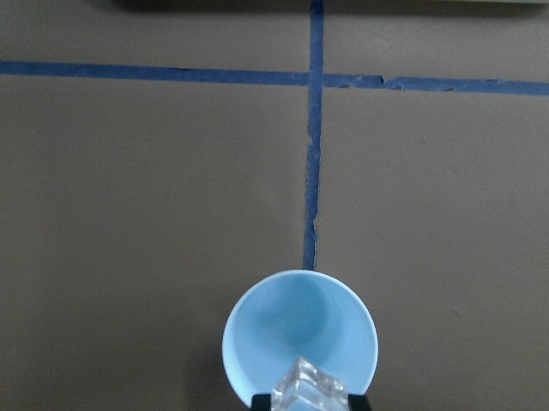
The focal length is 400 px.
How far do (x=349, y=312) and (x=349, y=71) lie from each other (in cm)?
16.9

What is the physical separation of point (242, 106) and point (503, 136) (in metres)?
0.189

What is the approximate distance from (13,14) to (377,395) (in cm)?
37.4

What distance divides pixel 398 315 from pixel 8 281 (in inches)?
10.83

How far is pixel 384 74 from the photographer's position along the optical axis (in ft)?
0.938

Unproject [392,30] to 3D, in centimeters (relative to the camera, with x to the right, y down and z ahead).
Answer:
(8.5, -12.6, 28.7)

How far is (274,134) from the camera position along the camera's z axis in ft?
0.929

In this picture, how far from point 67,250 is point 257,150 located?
151 mm

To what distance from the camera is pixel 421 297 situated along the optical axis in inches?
11.09

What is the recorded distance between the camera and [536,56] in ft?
0.947

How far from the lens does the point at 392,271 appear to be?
0.924 ft

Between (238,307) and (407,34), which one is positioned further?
(407,34)

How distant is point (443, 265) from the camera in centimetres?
28.3

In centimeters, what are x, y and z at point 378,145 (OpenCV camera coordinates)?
(7.4, -4.2, 28.4)

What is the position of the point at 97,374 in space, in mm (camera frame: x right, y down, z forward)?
(-124, 119, 275)

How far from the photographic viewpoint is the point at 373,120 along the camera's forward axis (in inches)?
11.21

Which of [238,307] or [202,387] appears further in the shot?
[202,387]

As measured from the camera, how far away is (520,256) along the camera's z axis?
28.4cm

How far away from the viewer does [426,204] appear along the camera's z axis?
0.931 feet

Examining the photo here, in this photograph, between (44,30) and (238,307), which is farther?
(44,30)

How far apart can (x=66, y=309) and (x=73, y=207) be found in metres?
0.071
